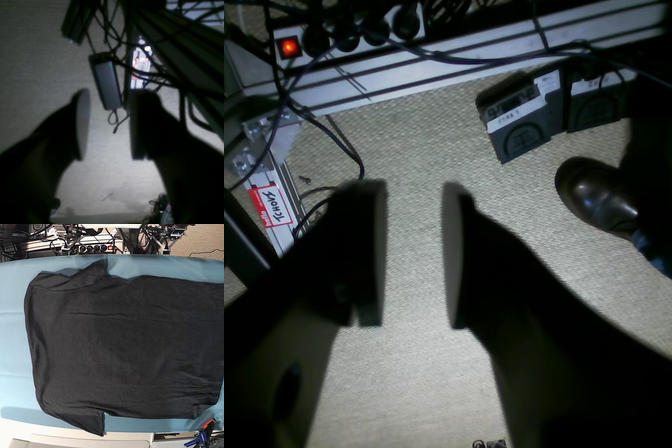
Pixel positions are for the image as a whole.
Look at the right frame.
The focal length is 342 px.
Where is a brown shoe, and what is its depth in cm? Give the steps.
Position in the image: (597, 195)
Endpoints: (586, 223), (611, 167)
Size in the image = sqrt((611 - 586)^2 + (223 - 167)^2) = 61 px
Real size: about 11.5 cm
Distance from the camera = focal length * real size / size in the image = 342 * 11.5 / 61 = 64.5 cm
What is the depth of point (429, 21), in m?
0.504
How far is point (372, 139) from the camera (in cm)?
61.4
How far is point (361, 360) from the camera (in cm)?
89.3
